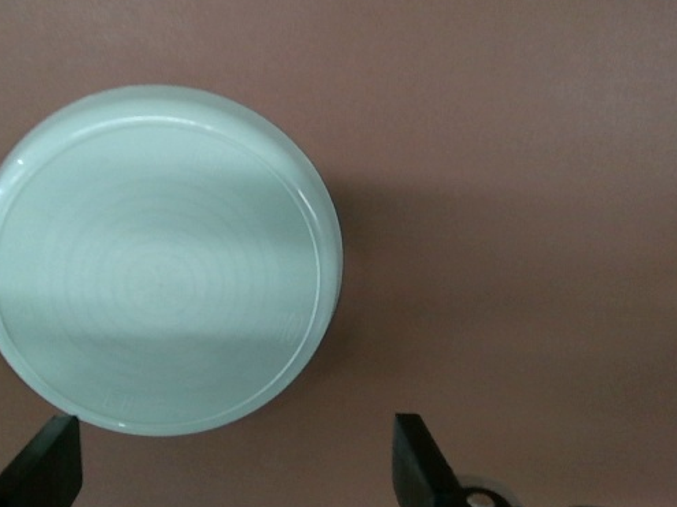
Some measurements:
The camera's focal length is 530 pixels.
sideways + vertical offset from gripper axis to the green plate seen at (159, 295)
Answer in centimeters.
It's 4.3 cm to the left and 2.0 cm up in the gripper's frame.
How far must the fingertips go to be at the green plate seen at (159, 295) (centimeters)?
The gap is 10.5 cm.
